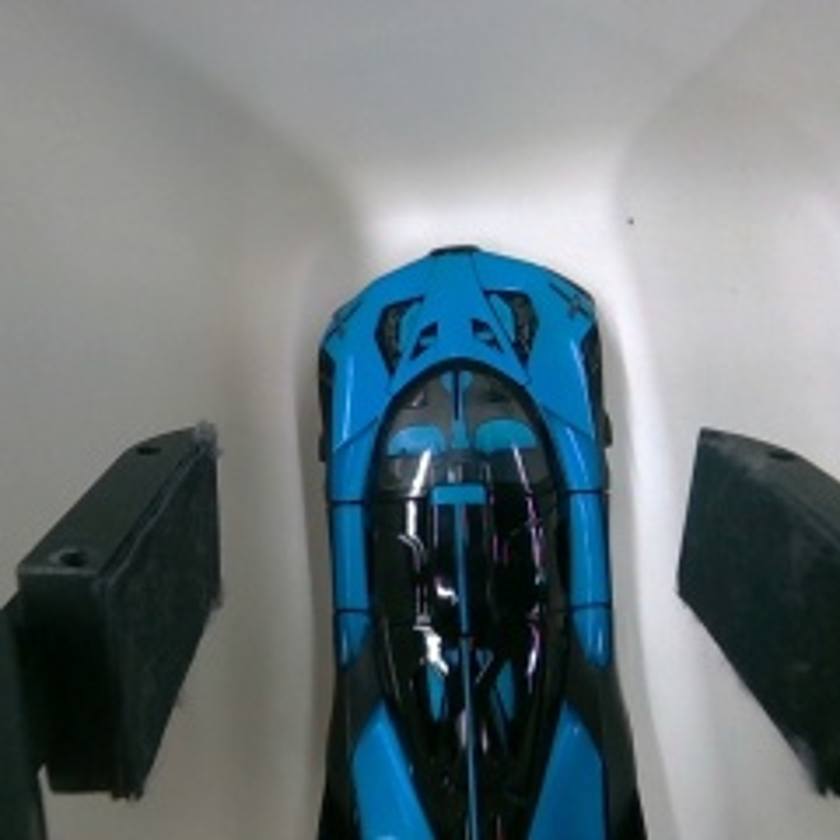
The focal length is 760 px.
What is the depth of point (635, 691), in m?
0.184
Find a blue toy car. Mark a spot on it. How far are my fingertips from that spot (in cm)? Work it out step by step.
Where the fingertips would meet: at (436, 478), depth ≈ 11.2 cm
Blue toy car: at (477, 740), depth ≈ 15.9 cm
Ahead = object depth − fingertip depth = 15.9 − 11.2 = 4.7 cm
Right of the fingertips ≈ 1.3 cm
Down from the fingertips ≈ 5.8 cm
Straight-line distance = √(ahead² + right² + down²) = √(4.7² + 1.3² + 5.8²) = 7.6 cm
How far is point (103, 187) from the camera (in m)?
0.231
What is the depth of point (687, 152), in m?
0.199
